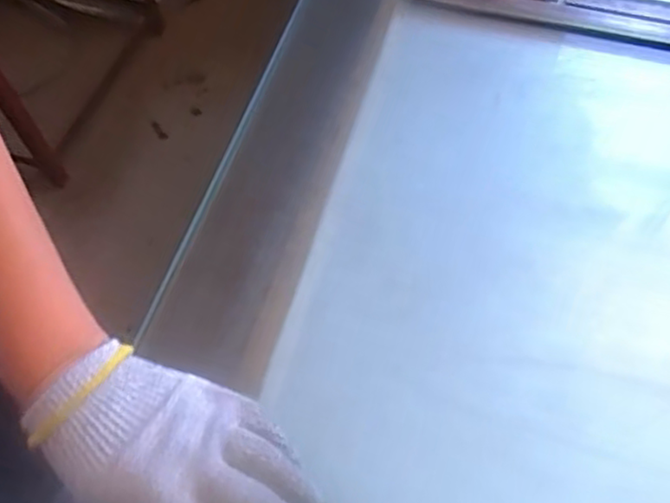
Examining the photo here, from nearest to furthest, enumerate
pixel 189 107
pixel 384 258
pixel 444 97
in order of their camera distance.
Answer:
pixel 384 258 → pixel 444 97 → pixel 189 107

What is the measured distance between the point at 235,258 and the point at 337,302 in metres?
0.081

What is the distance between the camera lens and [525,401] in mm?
445

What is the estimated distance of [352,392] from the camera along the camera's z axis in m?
0.457

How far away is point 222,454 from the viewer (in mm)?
380

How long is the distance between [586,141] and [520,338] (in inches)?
7.12

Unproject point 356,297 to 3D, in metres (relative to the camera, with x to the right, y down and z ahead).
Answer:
(0.016, 0.033, 0.493)

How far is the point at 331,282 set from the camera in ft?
1.633

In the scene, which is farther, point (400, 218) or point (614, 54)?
point (614, 54)

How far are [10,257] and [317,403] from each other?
0.676 feet

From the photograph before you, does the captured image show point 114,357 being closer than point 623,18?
Yes

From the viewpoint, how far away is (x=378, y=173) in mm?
538

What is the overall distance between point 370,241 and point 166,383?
187 mm

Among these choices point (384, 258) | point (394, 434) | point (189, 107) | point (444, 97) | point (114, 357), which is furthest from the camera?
point (189, 107)

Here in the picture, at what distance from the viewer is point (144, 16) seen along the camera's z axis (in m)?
1.710

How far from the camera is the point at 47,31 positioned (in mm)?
1834

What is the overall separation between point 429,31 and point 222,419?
0.395m

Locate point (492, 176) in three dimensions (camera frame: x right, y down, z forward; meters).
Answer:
(0.127, -0.061, 0.532)

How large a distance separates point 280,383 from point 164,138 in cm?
127.3

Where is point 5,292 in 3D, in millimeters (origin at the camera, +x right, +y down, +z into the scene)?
(-179, 21, 379)

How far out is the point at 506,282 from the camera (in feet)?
1.590

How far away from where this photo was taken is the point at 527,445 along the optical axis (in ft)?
1.421

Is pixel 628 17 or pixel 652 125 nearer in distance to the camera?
pixel 652 125
